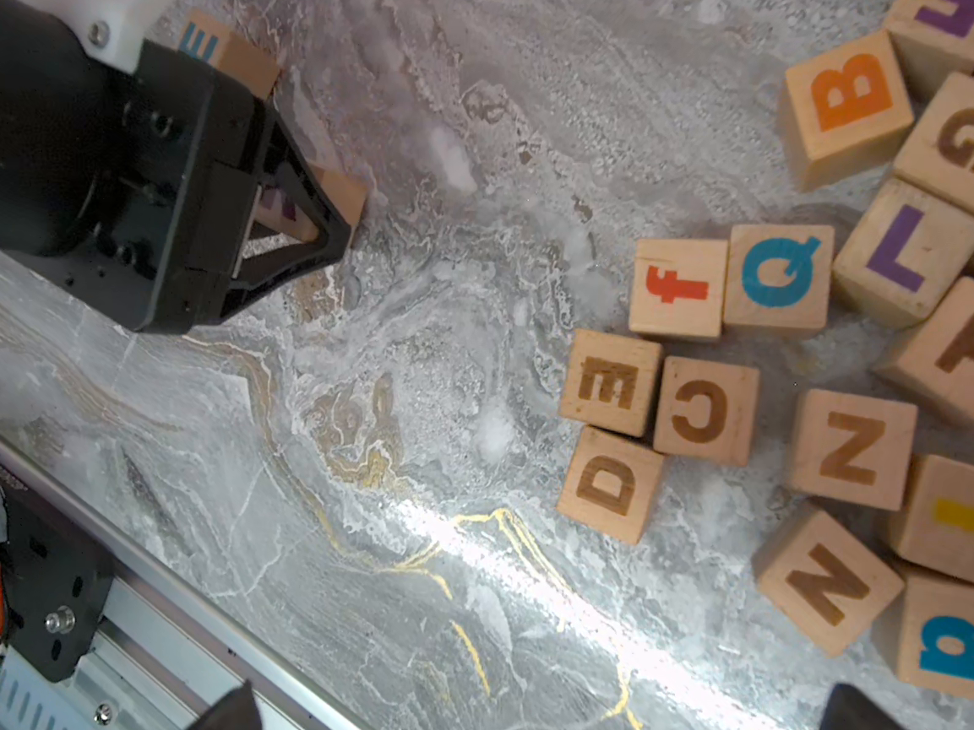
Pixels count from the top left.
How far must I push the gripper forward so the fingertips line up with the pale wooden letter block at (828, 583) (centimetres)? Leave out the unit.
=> 7
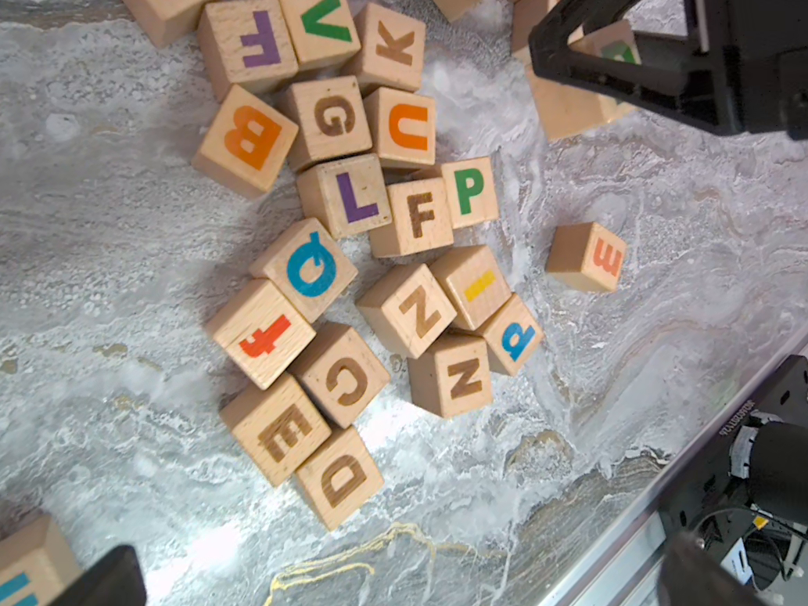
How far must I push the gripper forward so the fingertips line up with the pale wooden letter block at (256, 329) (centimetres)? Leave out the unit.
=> 11
